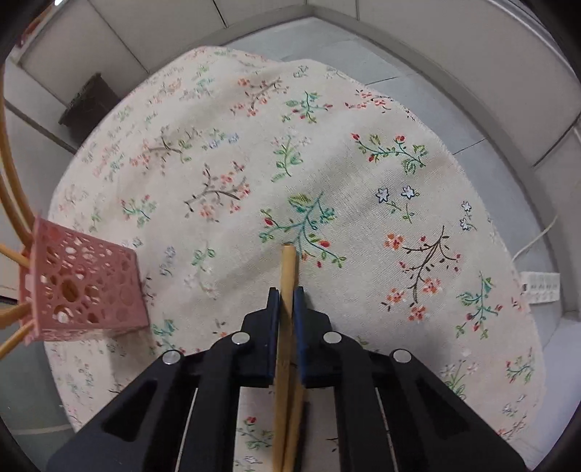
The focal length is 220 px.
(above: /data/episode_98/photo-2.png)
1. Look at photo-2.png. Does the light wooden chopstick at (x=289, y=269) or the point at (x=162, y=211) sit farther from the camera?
point at (x=162, y=211)
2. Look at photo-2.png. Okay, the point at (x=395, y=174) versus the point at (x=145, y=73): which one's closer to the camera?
point at (x=395, y=174)
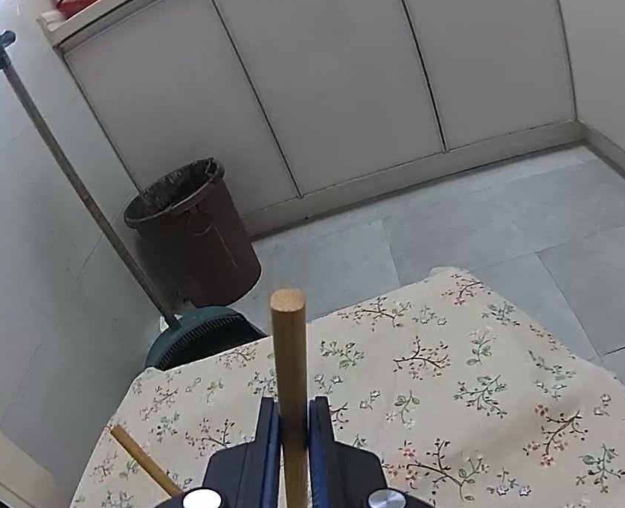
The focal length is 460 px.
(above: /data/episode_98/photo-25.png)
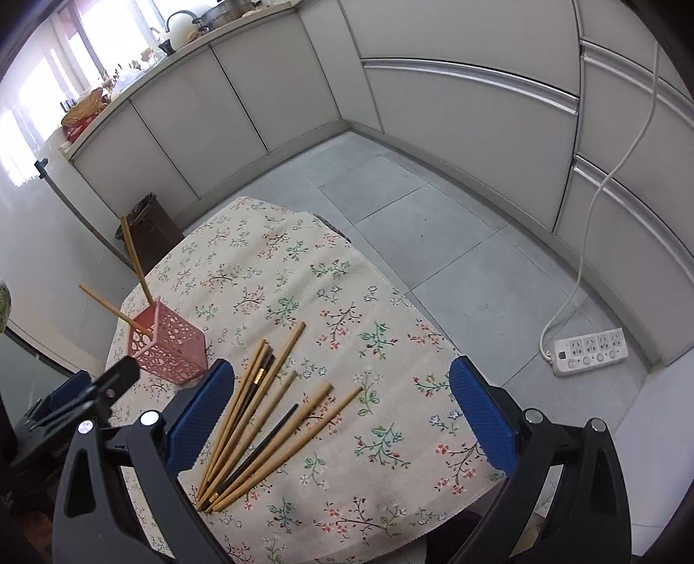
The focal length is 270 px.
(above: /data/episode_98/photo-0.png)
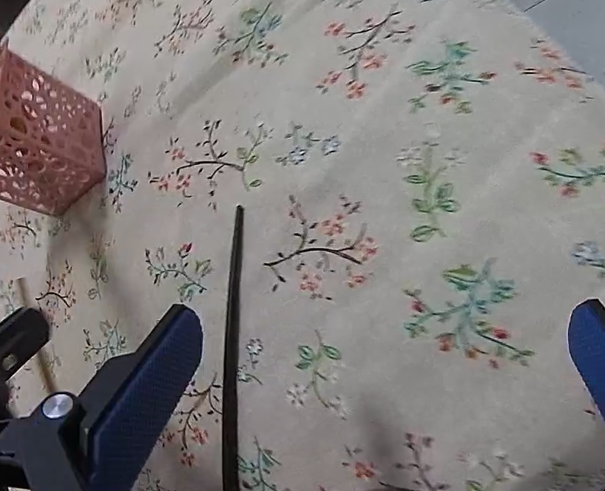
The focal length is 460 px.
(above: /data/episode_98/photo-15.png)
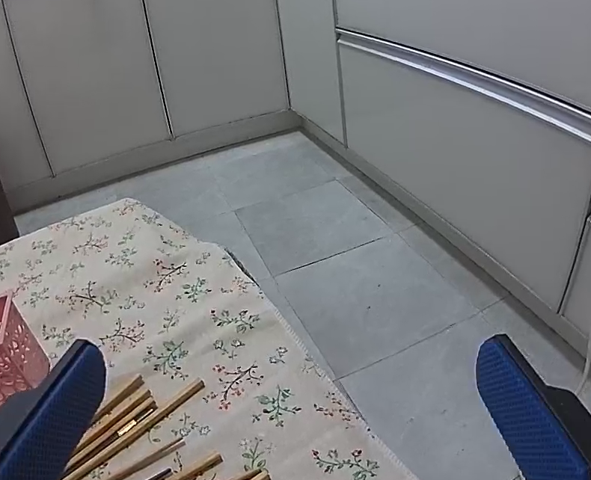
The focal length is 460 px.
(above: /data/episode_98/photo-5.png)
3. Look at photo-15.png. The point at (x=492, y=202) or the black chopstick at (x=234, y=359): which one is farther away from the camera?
black chopstick at (x=234, y=359)
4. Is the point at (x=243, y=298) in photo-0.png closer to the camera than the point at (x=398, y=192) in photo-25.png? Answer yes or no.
yes
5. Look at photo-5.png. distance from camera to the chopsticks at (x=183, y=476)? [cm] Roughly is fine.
34
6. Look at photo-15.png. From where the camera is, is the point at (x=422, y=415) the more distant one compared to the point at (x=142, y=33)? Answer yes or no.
no
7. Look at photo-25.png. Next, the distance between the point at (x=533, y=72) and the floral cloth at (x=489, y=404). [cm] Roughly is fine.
100
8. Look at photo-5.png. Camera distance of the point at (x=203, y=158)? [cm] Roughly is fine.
146
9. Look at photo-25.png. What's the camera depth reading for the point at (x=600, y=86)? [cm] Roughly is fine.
89
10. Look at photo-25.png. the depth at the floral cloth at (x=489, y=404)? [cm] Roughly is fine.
35
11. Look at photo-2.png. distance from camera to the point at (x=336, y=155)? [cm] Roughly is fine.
14
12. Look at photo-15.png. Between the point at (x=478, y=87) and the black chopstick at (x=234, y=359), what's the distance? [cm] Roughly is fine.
18
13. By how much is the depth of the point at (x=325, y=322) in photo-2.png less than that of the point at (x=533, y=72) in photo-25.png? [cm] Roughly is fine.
93
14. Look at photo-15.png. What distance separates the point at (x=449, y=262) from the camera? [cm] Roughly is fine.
18
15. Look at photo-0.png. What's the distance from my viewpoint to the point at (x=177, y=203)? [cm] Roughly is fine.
107
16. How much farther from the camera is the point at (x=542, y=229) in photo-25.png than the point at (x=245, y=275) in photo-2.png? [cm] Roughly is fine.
79
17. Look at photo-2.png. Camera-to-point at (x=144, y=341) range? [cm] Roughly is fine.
14
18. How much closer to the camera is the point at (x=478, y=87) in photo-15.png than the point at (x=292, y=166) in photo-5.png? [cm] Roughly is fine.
117
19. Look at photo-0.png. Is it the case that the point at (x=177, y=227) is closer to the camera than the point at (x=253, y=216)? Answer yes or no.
no
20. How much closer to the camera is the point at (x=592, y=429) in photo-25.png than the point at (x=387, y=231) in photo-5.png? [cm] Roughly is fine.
73
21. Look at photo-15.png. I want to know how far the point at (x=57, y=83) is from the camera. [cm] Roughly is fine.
28
